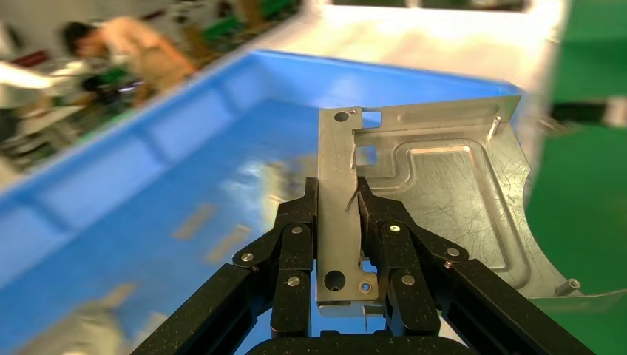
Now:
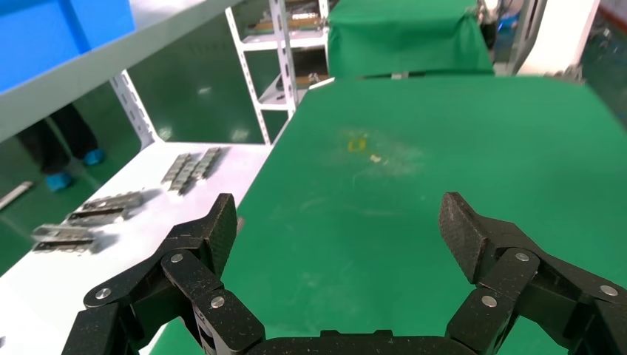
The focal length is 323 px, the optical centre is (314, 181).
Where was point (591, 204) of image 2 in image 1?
out of view
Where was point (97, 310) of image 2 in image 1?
on the gripper
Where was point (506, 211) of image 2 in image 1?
out of view
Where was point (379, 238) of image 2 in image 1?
out of view
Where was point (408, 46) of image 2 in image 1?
out of view
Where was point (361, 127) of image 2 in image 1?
out of view
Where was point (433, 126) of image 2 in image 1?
out of view
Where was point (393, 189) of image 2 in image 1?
out of view
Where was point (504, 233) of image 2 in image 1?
on the gripper
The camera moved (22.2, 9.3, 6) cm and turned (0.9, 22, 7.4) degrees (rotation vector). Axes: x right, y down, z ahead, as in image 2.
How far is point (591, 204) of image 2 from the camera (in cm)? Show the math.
Match in image 1: out of view, so can't triangulate
Depth ≈ 43.6 cm
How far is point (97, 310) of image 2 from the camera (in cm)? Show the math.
Match in image 1: it moves with the camera, so can't triangulate
Depth ≈ 8.6 cm
